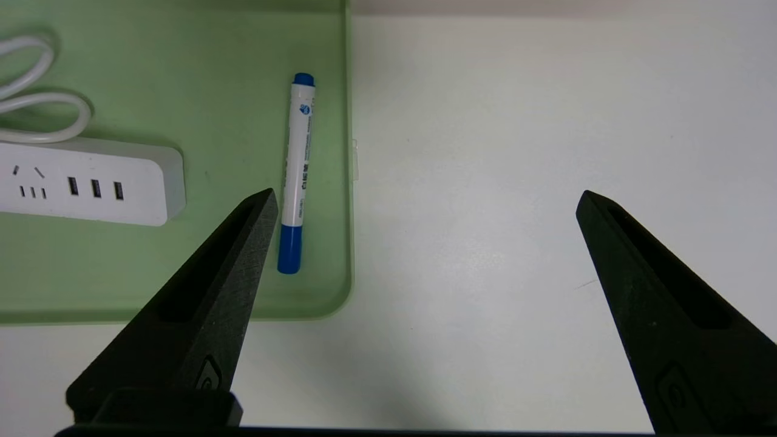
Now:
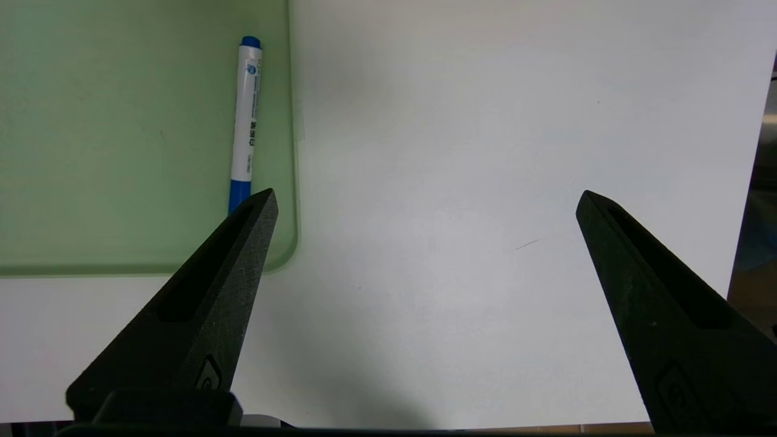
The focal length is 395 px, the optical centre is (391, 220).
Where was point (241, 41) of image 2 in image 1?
[294, 79]
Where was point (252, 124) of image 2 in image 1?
[305, 166]
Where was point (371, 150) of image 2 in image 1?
[428, 192]
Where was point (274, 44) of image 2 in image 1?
[328, 82]
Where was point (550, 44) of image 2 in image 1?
[621, 78]
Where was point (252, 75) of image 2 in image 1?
[306, 115]
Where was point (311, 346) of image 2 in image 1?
[361, 386]
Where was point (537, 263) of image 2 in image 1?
[594, 303]
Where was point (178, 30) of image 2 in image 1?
[226, 69]
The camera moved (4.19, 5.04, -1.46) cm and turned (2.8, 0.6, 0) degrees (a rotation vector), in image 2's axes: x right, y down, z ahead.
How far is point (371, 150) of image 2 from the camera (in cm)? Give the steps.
Same point in image 1: (428, 192)
Lens distortion: small
Corrected for the turn = (428, 192) rotated by (-2.8, -0.6, 0) degrees = (424, 211)
Disparity in y = 211 − 150 = 61 px
Pixels from centre = 211 − 220 = -9 px
Depth = (focal length × move down − pixels from centre × move ahead) ÷ disparity = (395 × 5.04 − (-9) × (-1.46)) ÷ 61 = (1990.8 − 13.14) ÷ 61 = 1977.66 ÷ 61 = 32.4 cm
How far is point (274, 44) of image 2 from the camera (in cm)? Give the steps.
Same point in image 1: (328, 82)
Lens distortion: small
Corrected for the turn = (328, 82) rotated by (-2.8, -0.6, 0) degrees = (325, 103)
Disparity in y = 103 − 44 = 59 px
Pixels from centre = 103 − 220 = -117 px
Depth = (focal length × move down − pixels from centre × move ahead) ÷ disparity = (395 × 5.04 − (-117) × (-1.46)) ÷ 59 = (1990.8 − 170.82) ÷ 59 = 1819.98 ÷ 59 = 30.8 cm
